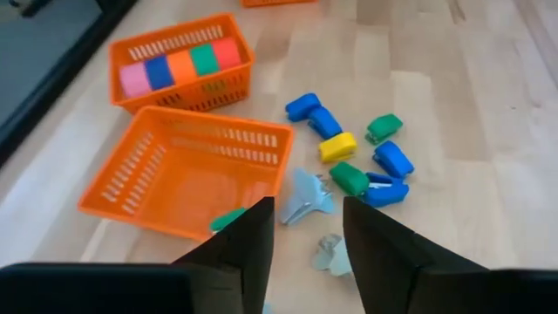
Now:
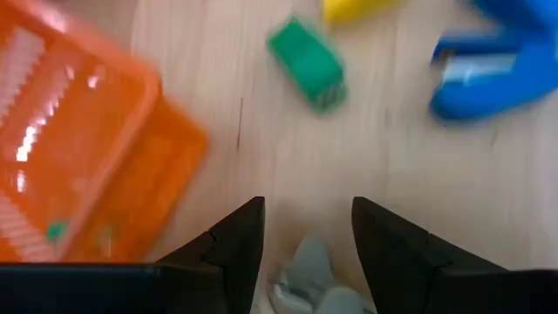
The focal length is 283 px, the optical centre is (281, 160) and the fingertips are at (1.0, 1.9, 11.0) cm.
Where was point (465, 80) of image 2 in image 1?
[375, 187]
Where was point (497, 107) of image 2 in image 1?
[387, 200]
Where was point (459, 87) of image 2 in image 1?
[373, 189]
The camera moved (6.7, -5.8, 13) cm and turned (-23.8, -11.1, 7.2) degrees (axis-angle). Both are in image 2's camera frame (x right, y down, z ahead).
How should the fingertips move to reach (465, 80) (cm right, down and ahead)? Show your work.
In image 1: (375, 187)
Lens distortion: small, but the parallax is too slight for a reliable depth
Estimated depth ≈ 9.7 cm
Right of the camera = (x - centre x) · depth / focal length = (465 - 281) · 9.7 / 283 = 6.3 cm
Down from the camera = (y - centre y) · depth / focal length = (80 - 160) · 9.7 / 283 = -2.7 cm
From the fingertips = (right, down, depth) - fingertips = (6.3, -2.7, 9.7) - (1.0, 1.9, 11.0) = (5.3, -4.6, -1.3) cm
Would the fingertips close on that exact spot? no
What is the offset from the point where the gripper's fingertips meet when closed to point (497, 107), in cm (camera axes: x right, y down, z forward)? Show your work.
In image 1: (387, 200)
Lens distortion: too large to triangulate
Estimated depth ≈ 9.6 cm
Right of the camera = (x - centre x) · depth / focal length = (497 - 281) · 9.6 / 283 = 7.3 cm
Down from the camera = (y - centre y) · depth / focal length = (107 - 160) · 9.6 / 283 = -1.8 cm
From the fingertips = (right, down, depth) - fingertips = (7.3, -1.8, 9.6) - (1.0, 1.9, 11.0) = (6.3, -3.7, -1.4) cm
Would the fingertips close on that exact spot? no
